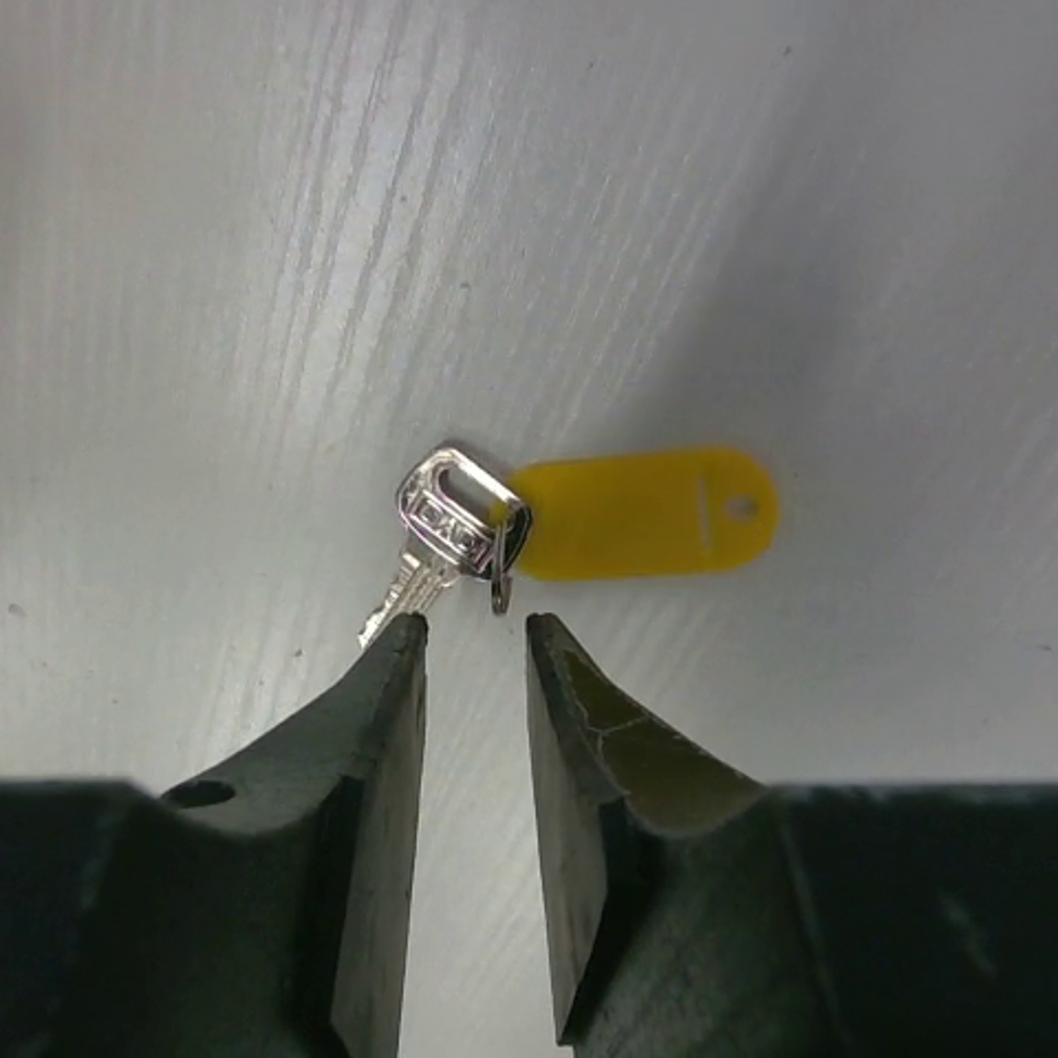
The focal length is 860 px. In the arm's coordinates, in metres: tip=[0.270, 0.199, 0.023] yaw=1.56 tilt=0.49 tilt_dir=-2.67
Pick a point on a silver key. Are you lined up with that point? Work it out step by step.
Silver key: pixel (450, 545)
Spot straight below the gripper: (492, 594)
Error right in the image ≈ -0.008 m
Error up in the image ≈ 0.008 m
Image right, in the arm's axes = (cos(yaw), sin(yaw)) = (cos(1.56), sin(1.56)) = (0.011, 1.000)
Image up, in the arm's axes = (-sin(yaw), cos(yaw)) = (-1.000, 0.011)
Move = error right × image right + error up × image up = -0.008 × (0.011, 1.000) + 0.008 × (-1.000, 0.011) = (-0.008, -0.008) m
New position = tip + move = (0.270, 0.199) + (-0.008, -0.008) = (0.262, 0.191) m
Distance to move = √((-0.008)² + (-0.008)²) = 0.011 m
Lined up (within 0.02 m)? 0.011 < 0.02, so yes
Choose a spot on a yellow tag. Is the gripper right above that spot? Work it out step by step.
Yellow tag: pixel (695, 508)
Spot straight below the gripper: (492, 594)
Error right in the image ≈ 0.035 m
Error up in the image ≈ 0.020 m
Image right, in the arm's axes = (cos(yaw), sin(yaw)) = (cos(1.56), sin(1.56)) = (0.011, 1.000)
Image up, in the arm's axes = (-sin(yaw), cos(yaw)) = (-1.000, 0.011)
Move = error right × image right + error up × image up = 0.035 × (0.011, 1.000) + 0.020 × (-1.000, 0.011) = (-0.020, 0.035) m
New position = tip + move = (0.270, 0.199) + (-0.020, 0.035) = (0.250, 0.234) m
Distance to move = √((-0.020)² + 0.035²) = 0.040 m
Lined up (within 0.02 m)? 0.040 ≥ 0.02, so no
